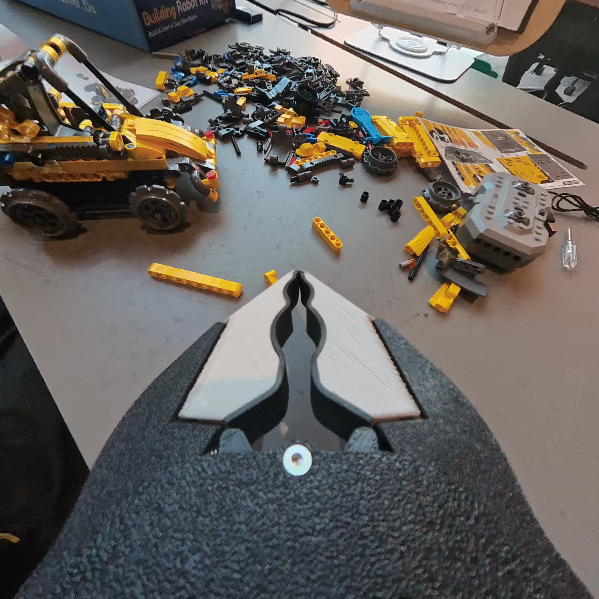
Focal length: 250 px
distance from camera to the table @ [129, 324] ... 172 millimeters
the long yellow beam @ [194, 279] vs the short yellow beam @ [327, 230] farther ... the short yellow beam
camera depth of the spot at pixel [311, 431] ... 151 millimeters
camera-to-spot at pixel [433, 102] distance ... 393 millimeters
the spot at pixel [597, 67]-the spot at pixel [6, 158] closer to camera ... the spot at pixel [6, 158]
straight-line distance the spot at pixel [589, 427] to the table @ [129, 324] ... 317 millimeters
distance camera to the spot at pixel [197, 187] ... 206 millimeters
straight-line distance the short yellow beam @ [327, 230] to the long yellow beam @ [194, 279] ... 119 millimeters
